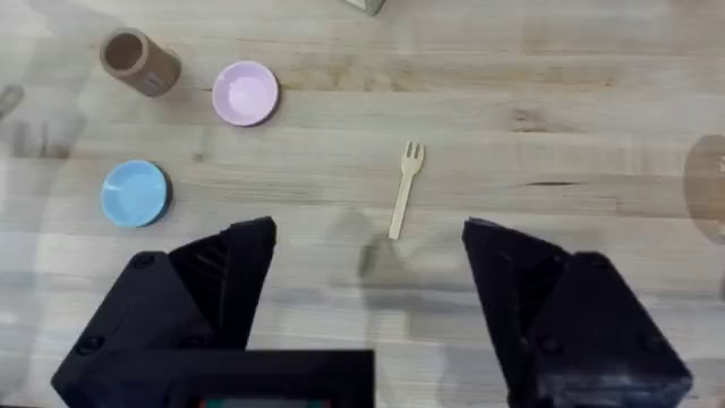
How far off is the point at (x=82, y=223) from whoever took this picture (m)? Digits only.
=> 0.493
Determine whether the point at (x=411, y=308) is located at a distance greater than 0.8 meters from the camera.
=> No
which one is more distant the point at (x=691, y=321) or the point at (x=97, y=221)
=> point at (x=97, y=221)
